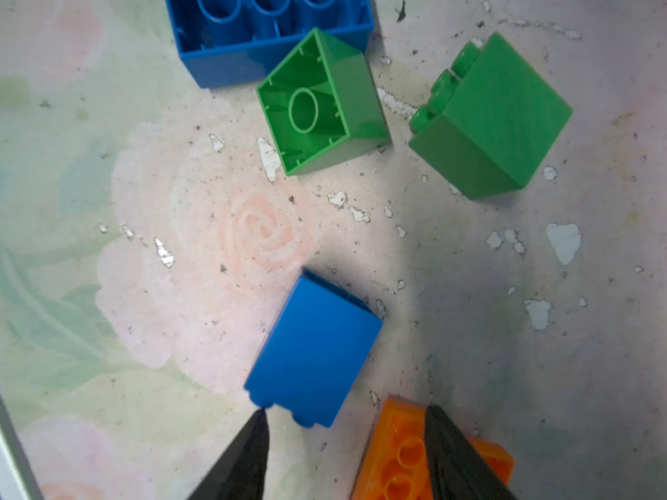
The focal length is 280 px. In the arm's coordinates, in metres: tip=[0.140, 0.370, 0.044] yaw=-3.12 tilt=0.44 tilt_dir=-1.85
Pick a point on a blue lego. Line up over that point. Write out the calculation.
Blue lego: pixel (321, 337)
Going straight down, the gripper lands at: (335, 401)
Offset right in the picture ≈ -0.005 m
Offset up in the picture ≈ 0.024 m
Picture right, in the arm's axes = (cos(yaw), sin(yaw)) = (cos(-3.12), sin(-3.12)) = (-1.000, -0.022)
Picture up, in the arm's axes = (-sin(yaw), cos(yaw)) = (0.022, -1.000)
Move = offset right × picture right + offset up × picture up = -0.005 × (-1.000, -0.022) + 0.024 × (0.022, -1.000) = (0.006, -0.024) m
Target = tip + move = (0.140, 0.370) + (0.006, -0.024) = (0.146, 0.346) m
Distance to move = √(0.006² + (-0.024)²) = 0.025 m
Lined up to begin with (within 0.02 m)? 0.025 ≥ 0.02, so no
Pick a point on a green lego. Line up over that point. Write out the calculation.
Green lego: pixel (491, 120)
Going straight down, the gripper lands at: (335, 401)
Offset right in the picture ≈ 0.050 m
Offset up in the picture ≈ 0.095 m
Picture right, in the arm's axes = (cos(yaw), sin(yaw)) = (cos(-3.12), sin(-3.12)) = (-1.000, -0.022)
Picture up, in the arm's axes = (-sin(yaw), cos(yaw)) = (0.022, -1.000)
Move = offset right × picture right + offset up × picture up = 0.050 × (-1.000, -0.022) + 0.095 × (0.022, -1.000) = (-0.048, -0.096) m
Target = tip + move = (0.140, 0.370) + (-0.048, -0.096) = (0.092, 0.274) m
Distance to move = √((-0.048)² + (-0.096)²) = 0.107 m
Lined up to begin with (within 0.02 m)? 0.107 ≥ 0.02, so no
